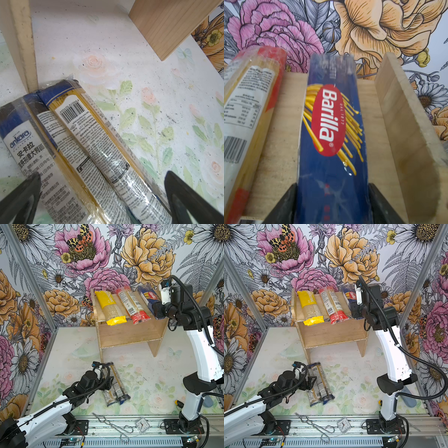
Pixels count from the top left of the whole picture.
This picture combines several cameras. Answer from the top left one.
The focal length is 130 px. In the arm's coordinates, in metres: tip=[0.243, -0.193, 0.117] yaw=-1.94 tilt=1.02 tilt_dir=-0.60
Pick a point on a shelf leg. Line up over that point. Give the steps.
Shelf leg: at (23, 42)
Spot straight below the gripper: (82, 182)
Offset right in the picture ≈ -0.080 m
Offset up in the picture ≈ 0.106 m
Picture right, in the arm's axes = (cos(yaw), sin(yaw)) = (cos(-1.94), sin(-1.94)) = (-0.361, -0.933)
Picture up, in the arm's axes = (-sin(yaw), cos(yaw)) = (0.933, -0.361)
Move = offset right · picture right + offset up · picture up = -0.080 · (-0.361, -0.933) + 0.106 · (0.933, -0.361) = (0.128, 0.036) m
Target = tip + move = (0.243, -0.193) + (0.128, 0.036) = (0.371, -0.157) m
Length of the move = √(0.128² + 0.036²) = 0.133 m
Already lined up (within 0.02 m)? 0.133 ≥ 0.02, so no
